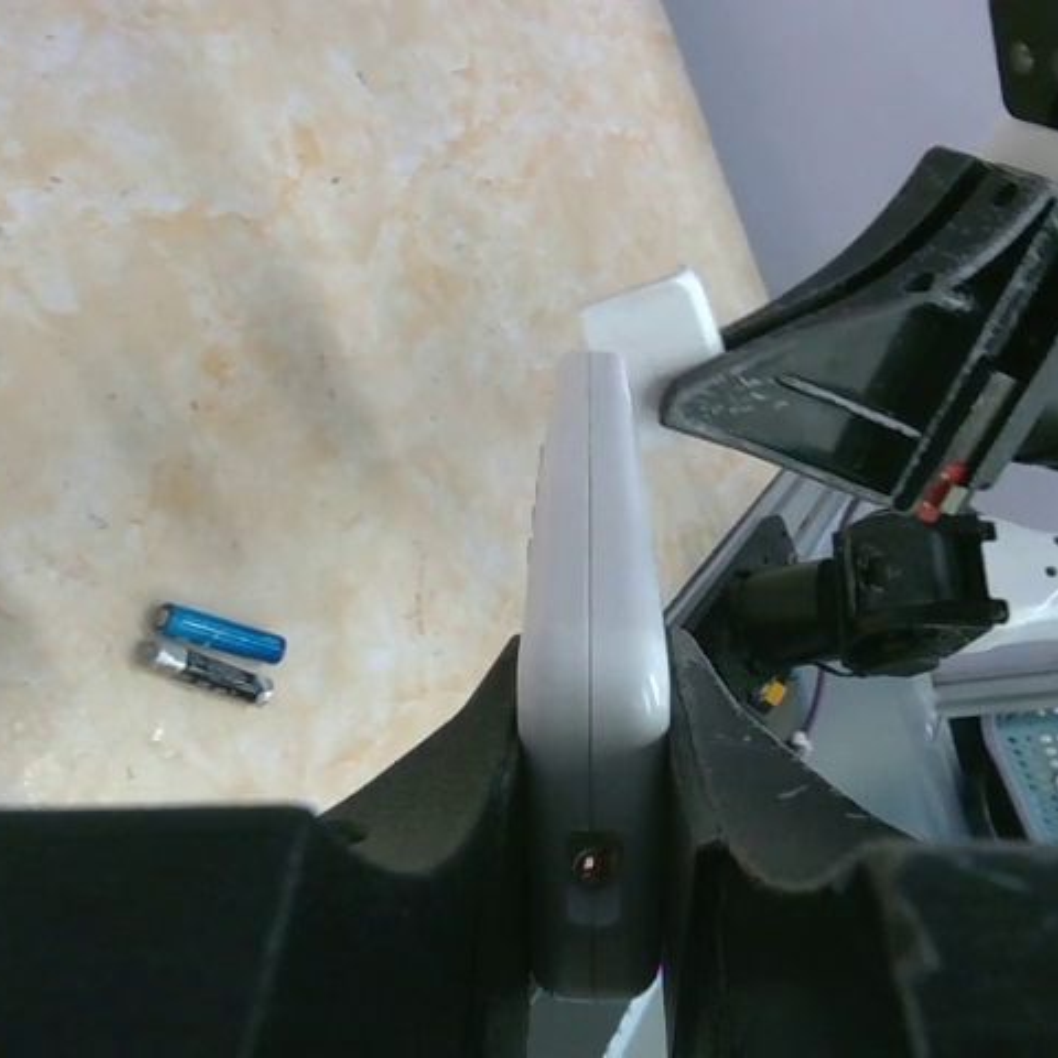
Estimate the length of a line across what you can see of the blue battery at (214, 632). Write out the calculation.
Real span ~ 4.1 cm
Endpoints: (158, 616), (283, 652)
Span in the image = sqrt((283 - 158)**2 + (652 - 616)**2) = 130 px
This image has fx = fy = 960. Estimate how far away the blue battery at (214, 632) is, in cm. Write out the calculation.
Depth = focal length * real span / span in the image = 960 * 4.1 / 130 = 30.3 cm
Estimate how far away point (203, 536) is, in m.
0.312
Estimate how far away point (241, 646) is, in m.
0.306
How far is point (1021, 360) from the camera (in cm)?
27.5
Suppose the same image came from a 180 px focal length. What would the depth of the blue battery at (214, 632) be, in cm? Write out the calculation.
Depth = focal length * real span / span in the image = 180 * 4.1 / 130 = 5.7 cm
